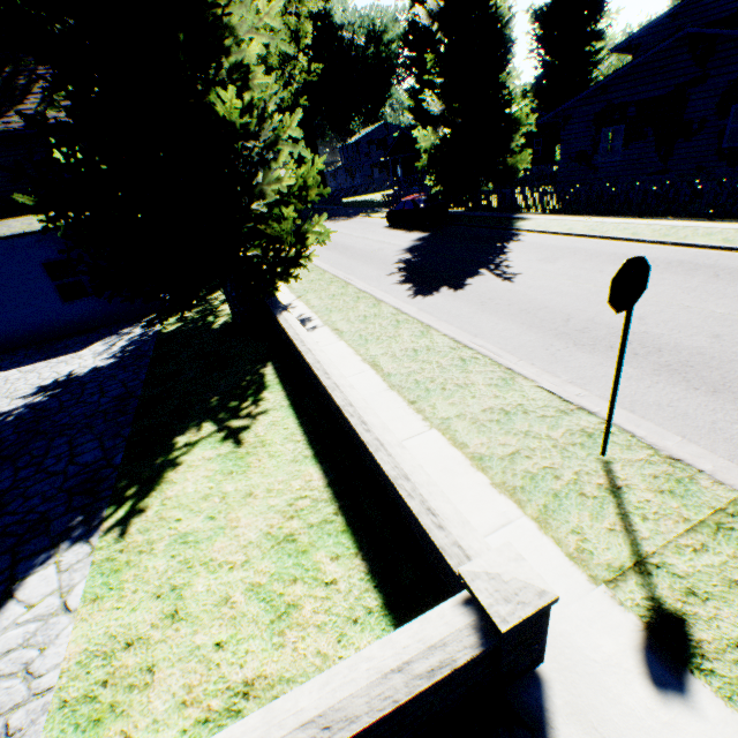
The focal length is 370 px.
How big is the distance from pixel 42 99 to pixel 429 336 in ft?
63.5

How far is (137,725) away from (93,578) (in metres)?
1.83

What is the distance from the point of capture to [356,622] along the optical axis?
3.29m

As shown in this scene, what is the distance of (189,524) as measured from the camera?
4598mm

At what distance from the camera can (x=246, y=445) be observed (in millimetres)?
5836

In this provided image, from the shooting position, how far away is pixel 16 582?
4227 millimetres

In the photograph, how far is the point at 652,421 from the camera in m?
4.92

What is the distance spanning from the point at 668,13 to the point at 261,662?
35.8m

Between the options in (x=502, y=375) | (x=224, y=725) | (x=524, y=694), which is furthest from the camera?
(x=502, y=375)

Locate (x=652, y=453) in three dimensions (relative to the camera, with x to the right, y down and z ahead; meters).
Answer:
(3.30, 0.99, 4.30)

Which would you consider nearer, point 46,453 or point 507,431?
point 507,431

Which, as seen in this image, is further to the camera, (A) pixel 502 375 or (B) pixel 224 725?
(A) pixel 502 375

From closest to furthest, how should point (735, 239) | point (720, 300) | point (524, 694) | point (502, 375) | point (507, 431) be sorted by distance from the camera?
point (524, 694) → point (507, 431) → point (502, 375) → point (720, 300) → point (735, 239)

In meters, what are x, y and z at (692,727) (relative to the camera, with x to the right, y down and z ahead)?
(2.05, 2.27, 2.34)

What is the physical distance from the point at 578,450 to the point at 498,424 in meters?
1.01

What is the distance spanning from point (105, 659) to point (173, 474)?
245 cm

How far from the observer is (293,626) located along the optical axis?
334cm

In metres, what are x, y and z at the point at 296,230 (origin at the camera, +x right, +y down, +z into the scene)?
(-1.91, -3.69, 9.80)

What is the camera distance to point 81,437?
6848 millimetres

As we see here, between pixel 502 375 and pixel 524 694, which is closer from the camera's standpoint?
pixel 524 694

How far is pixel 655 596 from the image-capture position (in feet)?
9.86

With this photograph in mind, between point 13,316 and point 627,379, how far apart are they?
1775cm

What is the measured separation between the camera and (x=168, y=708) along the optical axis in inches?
116
